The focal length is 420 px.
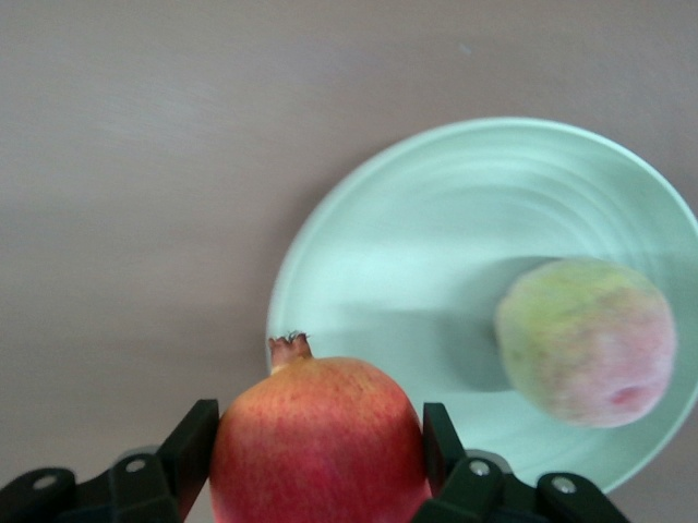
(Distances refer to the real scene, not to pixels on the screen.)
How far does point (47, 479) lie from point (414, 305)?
0.568 ft

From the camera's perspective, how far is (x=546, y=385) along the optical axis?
0.195m

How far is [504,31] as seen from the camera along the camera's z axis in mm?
207

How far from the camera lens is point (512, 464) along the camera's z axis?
0.828 feet

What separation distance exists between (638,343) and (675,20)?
16.1 cm

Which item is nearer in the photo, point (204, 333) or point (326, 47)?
point (326, 47)

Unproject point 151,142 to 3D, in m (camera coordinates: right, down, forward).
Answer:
(-0.106, -0.064, 0.220)

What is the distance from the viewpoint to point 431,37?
20.8 cm

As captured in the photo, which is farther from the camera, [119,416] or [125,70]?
[119,416]

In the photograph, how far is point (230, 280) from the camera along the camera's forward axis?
0.237 meters

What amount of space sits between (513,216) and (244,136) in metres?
0.147

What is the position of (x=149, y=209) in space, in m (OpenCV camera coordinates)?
(-0.110, -0.029, 0.229)

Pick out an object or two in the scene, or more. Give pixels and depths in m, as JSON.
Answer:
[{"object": "red-orange fruit", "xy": [317, 440], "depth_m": 0.126}, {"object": "pale peach", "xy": [585, 340], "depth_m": 0.183}]

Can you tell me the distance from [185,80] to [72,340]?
0.538 ft

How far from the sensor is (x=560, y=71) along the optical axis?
21.1 centimetres

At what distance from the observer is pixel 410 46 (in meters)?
0.209

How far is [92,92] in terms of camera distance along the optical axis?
216 mm
